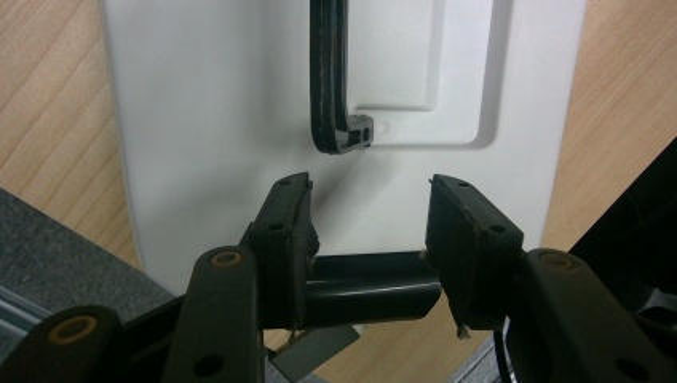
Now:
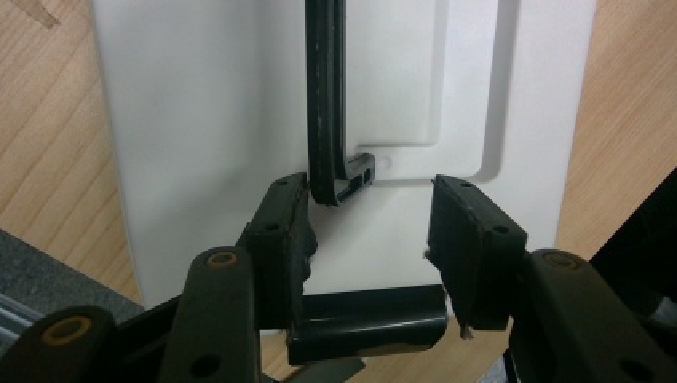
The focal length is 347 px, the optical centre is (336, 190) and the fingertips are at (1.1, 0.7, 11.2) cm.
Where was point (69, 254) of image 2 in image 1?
[67, 215]
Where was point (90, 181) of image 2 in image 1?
[90, 140]
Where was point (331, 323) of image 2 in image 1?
[332, 285]
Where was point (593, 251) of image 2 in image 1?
[584, 228]
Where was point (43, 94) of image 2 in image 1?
[45, 51]
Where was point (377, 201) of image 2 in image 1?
[376, 163]
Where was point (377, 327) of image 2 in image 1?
[377, 291]
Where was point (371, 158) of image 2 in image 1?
[369, 120]
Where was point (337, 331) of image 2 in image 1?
[339, 293]
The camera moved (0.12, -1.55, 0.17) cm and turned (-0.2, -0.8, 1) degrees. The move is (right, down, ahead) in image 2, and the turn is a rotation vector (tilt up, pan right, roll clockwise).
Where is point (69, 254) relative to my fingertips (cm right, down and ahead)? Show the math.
In image 1: (67, 215)
Lens distortion: small
With the camera's turn undone = (67, 215) rotated by (0.2, 0.8, -1) degrees = (75, 218)
Shift in y = 218 - 254 = -36 px
Pixels from centre = 218 - 190 = 28 px
Depth = (focal length * move down - pixels from centre * move ahead) / shift = (347 * (-1.55) - 28 * 0.17) / (-36) = (-537.85 - 4.76) / (-36) = -542.61 / (-36) = 15.1 cm
Right of the camera: about -11.8 cm
Down from the camera: about 2.8 cm
From the fingertips = (right, down, depth) - fingertips = (-11.8, 2.8, 15.1) - (1.1, 0.7, 11.2) = (-12.9, 2.1, 3.9) cm
Would closing now pinch that exact spot? no
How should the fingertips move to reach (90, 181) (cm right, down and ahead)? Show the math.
In image 1: (90, 140)
Lens distortion: small
With the camera's turn undone = (90, 140) rotated by (0.2, 0.8, -1) degrees = (96, 143)
Shift in y = 143 - 181 = -38 px
Pixels from centre = 143 - 190 = -47 px
Depth = (focal length * move down - pixels from centre * move ahead) / shift = (347 * (-1.55) - (-47) * 0.17) / (-38) = (-537.85 - (-7.99)) / (-38) = -529.86 / (-38) = 13.9 cm
Right of the camera: about -10.0 cm
Down from the camera: about -0.4 cm
From the fingertips = (right, down, depth) - fingertips = (-10.0, -0.4, 13.9) - (1.1, 0.7, 11.2) = (-11.1, -1.1, 2.7) cm
Would closing now pinch that exact spot? no
